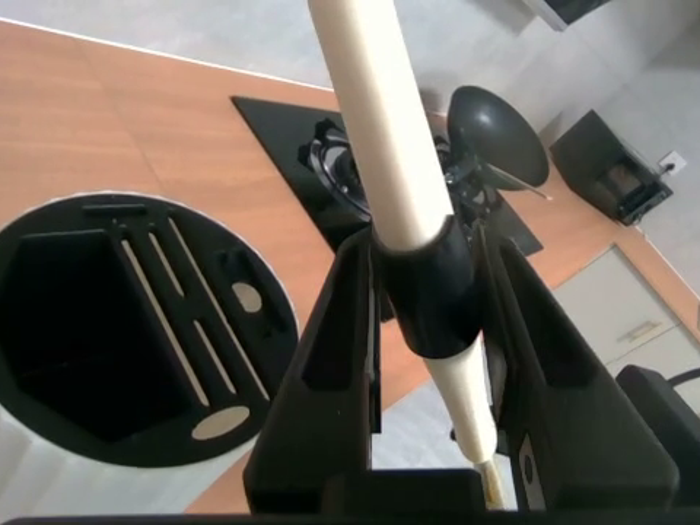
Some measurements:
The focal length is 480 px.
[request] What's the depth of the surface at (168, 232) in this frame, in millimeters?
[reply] approx. 243 millimeters
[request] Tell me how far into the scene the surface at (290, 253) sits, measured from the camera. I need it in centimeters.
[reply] approx. 59.4 centimeters
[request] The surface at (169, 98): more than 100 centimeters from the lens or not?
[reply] no
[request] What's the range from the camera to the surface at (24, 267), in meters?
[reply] approx. 0.198 meters
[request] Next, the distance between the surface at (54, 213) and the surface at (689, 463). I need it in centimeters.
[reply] approx. 26.2 centimeters
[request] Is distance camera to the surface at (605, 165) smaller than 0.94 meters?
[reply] no
